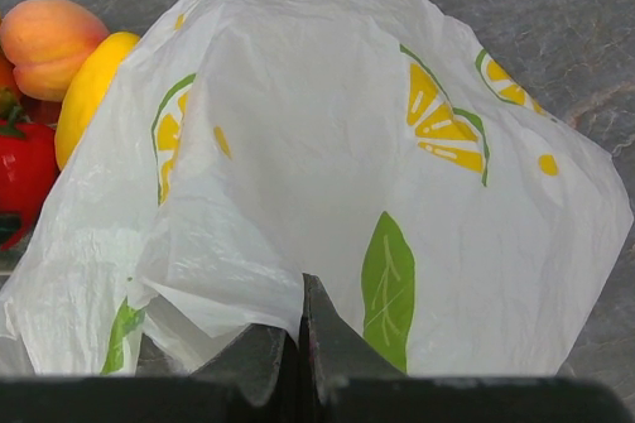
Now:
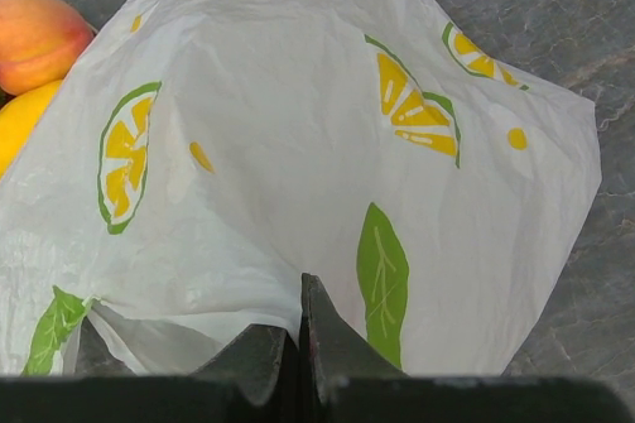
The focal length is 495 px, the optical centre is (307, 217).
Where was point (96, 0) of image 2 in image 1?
[118, 13]
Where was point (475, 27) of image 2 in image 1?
[491, 50]
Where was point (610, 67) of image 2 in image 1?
[624, 93]
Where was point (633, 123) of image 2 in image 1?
out of view
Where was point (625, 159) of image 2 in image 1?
out of view
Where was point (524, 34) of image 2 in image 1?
[540, 59]
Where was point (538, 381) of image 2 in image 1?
on the gripper
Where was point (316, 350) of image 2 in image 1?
on the gripper
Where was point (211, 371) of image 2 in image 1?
on the gripper
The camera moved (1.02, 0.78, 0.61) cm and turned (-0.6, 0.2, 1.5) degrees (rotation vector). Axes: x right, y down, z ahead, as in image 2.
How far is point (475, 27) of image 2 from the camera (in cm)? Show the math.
In image 1: (491, 50)
Lens distortion: small
With the camera's turn undone = (491, 50) rotated by (0.6, -0.2, -1.5) degrees = (485, 40)
Parallax in y = 40 - 27 = 13 px
Pixels from centre = 40 - 217 = -177 px
Depth = (focal length × move down - pixels from centre × move ahead) / parallax = (495 × 0.78 - (-177) × 0.61) / 13 = (386.1 - (-107.97)) / 13 = 494.07 / 13 = 38.0 cm
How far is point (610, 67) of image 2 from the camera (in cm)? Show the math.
In image 1: (624, 93)
Lens distortion: small
With the camera's turn undone = (624, 93) rotated by (0.6, -0.2, -1.5) degrees = (619, 80)
Parallax in y = 80 - 67 = 13 px
Pixels from centre = 80 - 217 = -137 px
Depth = (focal length × move down - pixels from centre × move ahead) / parallax = (495 × 0.78 - (-137) × 0.61) / 13 = (386.1 - (-83.57)) / 13 = 469.67 / 13 = 36.1 cm
